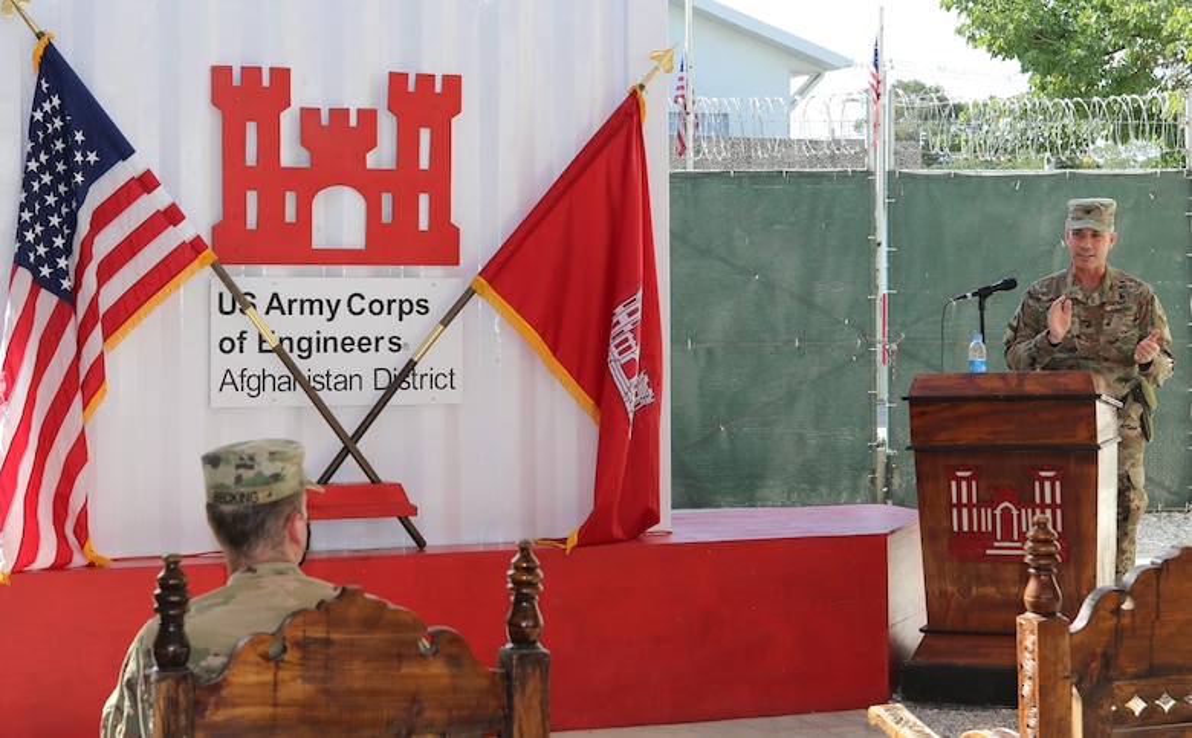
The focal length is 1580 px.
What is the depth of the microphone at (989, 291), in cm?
597.3
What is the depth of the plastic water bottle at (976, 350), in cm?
613.3
